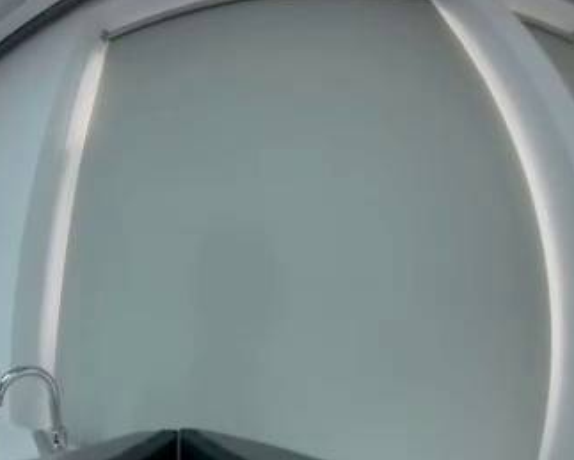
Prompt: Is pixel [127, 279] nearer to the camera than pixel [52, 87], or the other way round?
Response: pixel [127, 279]

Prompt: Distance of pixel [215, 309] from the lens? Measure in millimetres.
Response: approximately 618 millimetres

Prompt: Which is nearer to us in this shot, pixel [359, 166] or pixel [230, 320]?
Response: pixel [230, 320]

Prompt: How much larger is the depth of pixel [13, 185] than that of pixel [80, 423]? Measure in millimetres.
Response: approximately 111 millimetres

